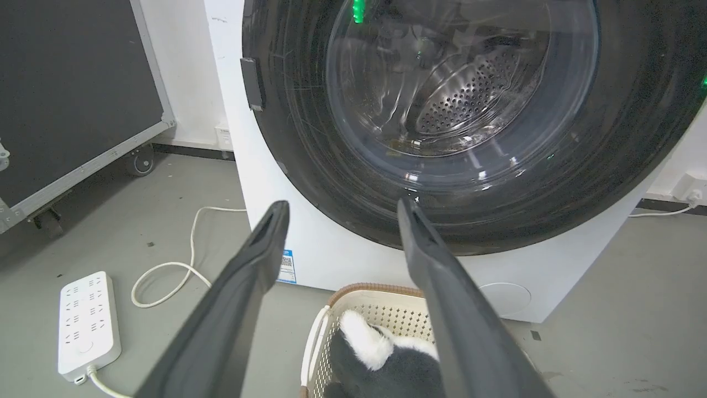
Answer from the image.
How far apart are the washing machine door at pixel 309,161 and pixel 616,40 in real space, point to point in cm? Just the number.
37
Depth check: which is nearer the camera, the washing machine door at pixel 309,161 or pixel 214,92?
washing machine door at pixel 309,161
Compare the depth of pixel 606,73 and pixel 112,251. Which is farther?
pixel 112,251
Which is nearer in depth, pixel 117,307 or pixel 348,299?
pixel 348,299
camera to pixel 221,204 distance pls
I need it in cm. Just the number.
88
What is the direct line distance between pixel 214,92 and pixel 221,204 in cm? Just the number.
41
